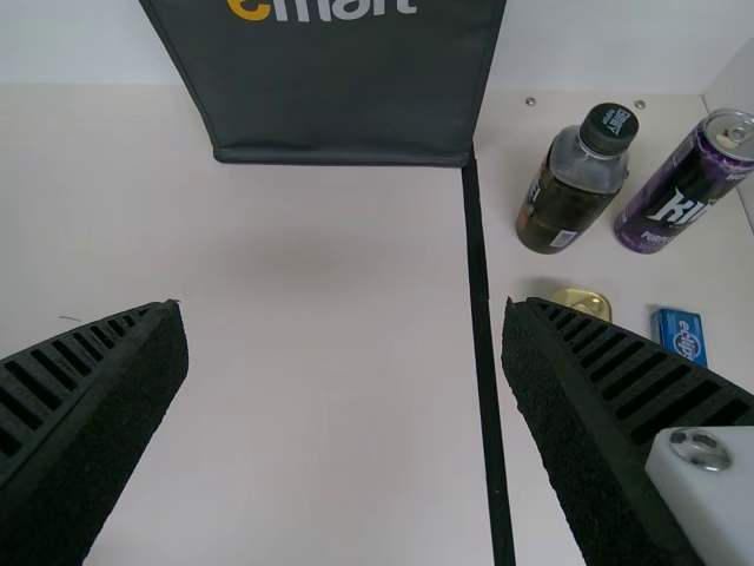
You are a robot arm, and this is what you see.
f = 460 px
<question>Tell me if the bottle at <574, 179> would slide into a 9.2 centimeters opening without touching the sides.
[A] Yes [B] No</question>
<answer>[A]</answer>
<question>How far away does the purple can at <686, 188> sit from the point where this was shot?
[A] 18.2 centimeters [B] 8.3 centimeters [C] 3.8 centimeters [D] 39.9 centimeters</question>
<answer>[D]</answer>
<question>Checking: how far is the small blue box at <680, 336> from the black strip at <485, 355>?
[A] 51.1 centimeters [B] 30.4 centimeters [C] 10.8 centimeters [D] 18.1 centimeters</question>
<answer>[D]</answer>
